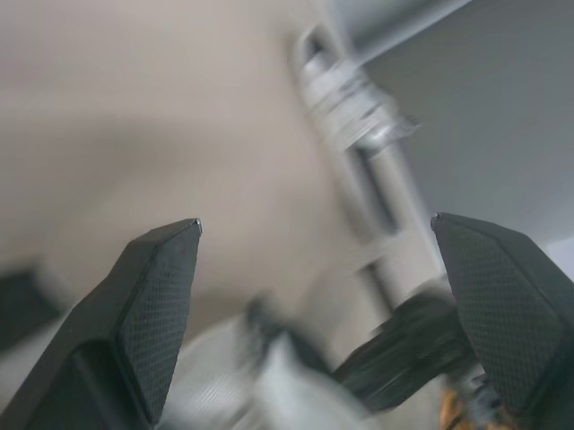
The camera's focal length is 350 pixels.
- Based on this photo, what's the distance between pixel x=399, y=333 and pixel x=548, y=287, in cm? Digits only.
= 17.2
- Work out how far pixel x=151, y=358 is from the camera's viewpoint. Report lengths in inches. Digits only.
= 2.6
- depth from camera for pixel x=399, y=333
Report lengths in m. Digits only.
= 0.220
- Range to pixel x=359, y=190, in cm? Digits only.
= 39.9
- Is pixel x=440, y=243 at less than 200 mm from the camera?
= Yep.
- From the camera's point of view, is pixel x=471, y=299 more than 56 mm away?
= Yep.
